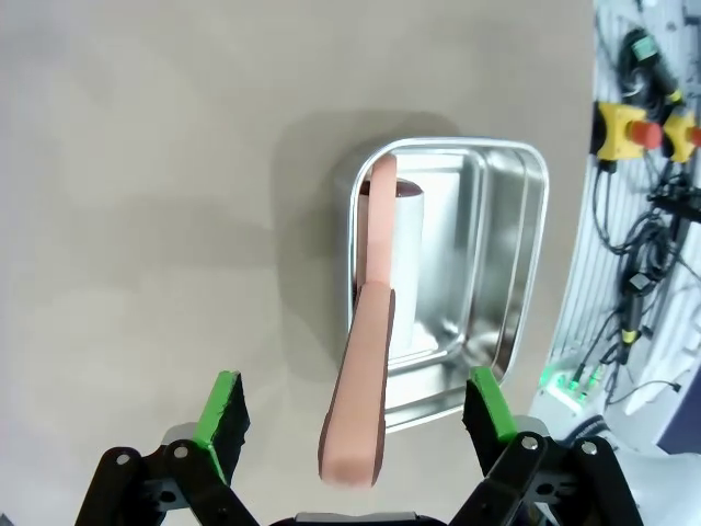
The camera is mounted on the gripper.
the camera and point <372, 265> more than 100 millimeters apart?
Yes
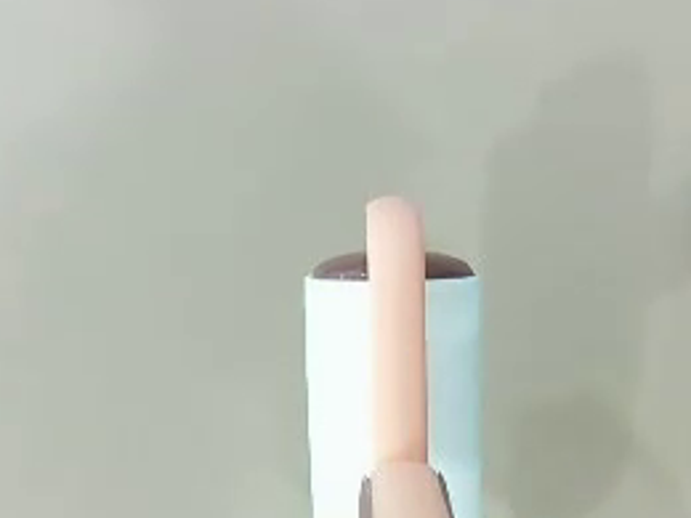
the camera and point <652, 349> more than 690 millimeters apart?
No
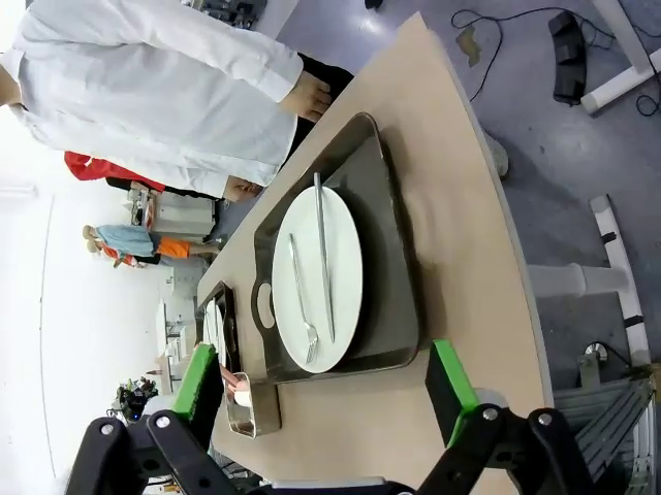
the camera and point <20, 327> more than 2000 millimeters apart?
Yes
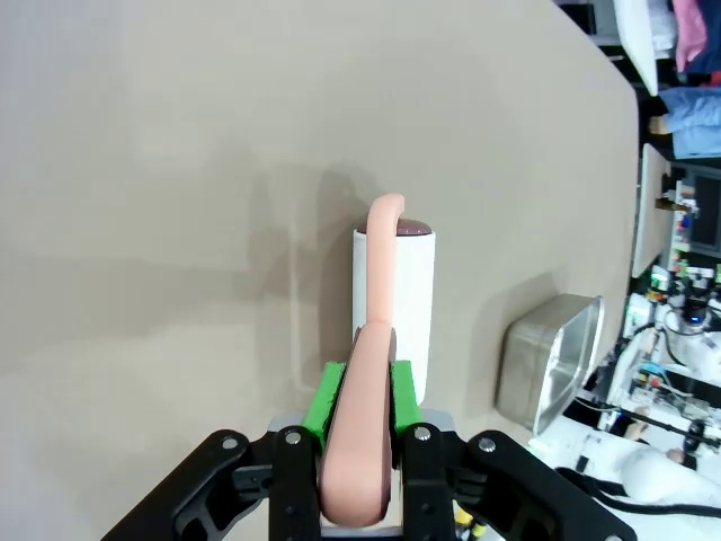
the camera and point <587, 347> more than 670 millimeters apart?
No
